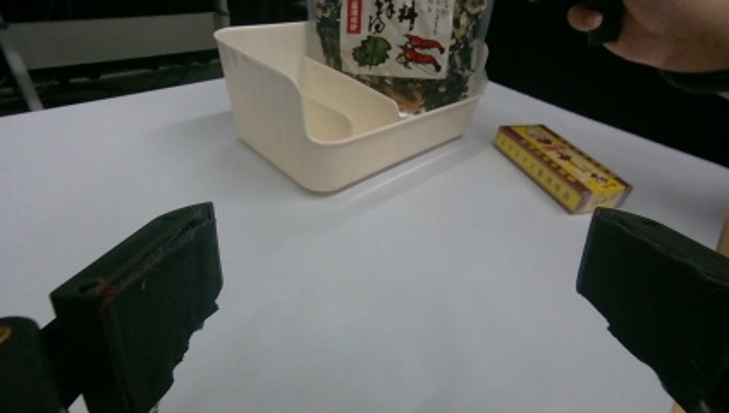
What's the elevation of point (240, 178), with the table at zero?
0.0 in
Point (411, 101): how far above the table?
1.7 in
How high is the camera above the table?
6.9 in
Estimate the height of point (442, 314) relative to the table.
0.0 in
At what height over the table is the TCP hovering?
4.0 in
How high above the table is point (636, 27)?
5.2 in
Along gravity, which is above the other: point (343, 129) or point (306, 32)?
point (306, 32)
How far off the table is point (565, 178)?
0.8 in
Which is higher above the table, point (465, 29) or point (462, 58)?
point (465, 29)
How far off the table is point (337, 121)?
2.2 in
